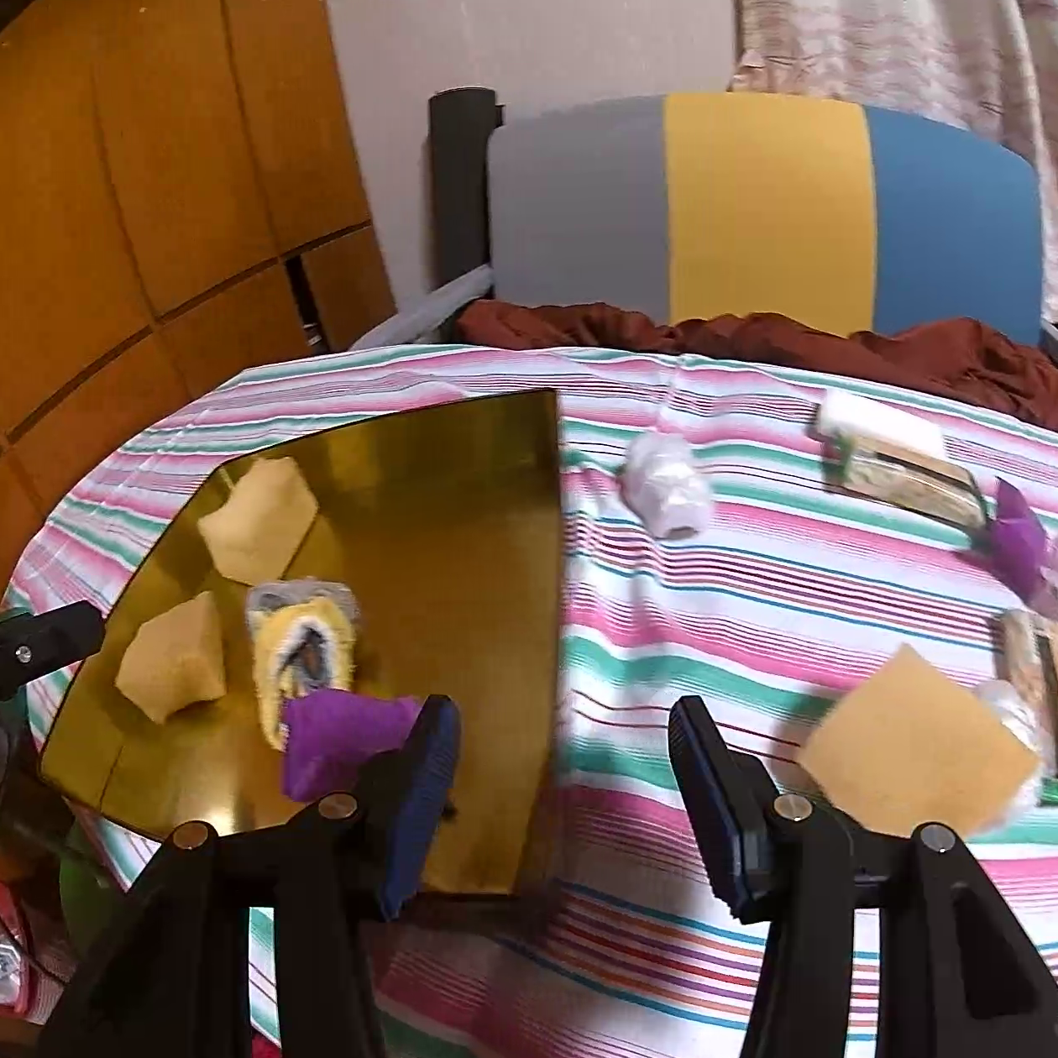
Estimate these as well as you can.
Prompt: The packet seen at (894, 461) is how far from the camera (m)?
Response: Estimated at 0.266 m.

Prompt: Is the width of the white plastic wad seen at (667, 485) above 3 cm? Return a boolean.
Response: True

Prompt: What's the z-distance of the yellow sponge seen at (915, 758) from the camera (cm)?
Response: About 12.9 cm from the camera.

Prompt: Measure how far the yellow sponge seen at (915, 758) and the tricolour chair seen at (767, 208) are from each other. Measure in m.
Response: Straight line: 0.926 m.

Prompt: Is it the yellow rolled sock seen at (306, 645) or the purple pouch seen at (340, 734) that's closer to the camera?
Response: The purple pouch is the nearer one.

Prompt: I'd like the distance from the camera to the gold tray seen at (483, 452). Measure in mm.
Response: Roughly 336 mm.

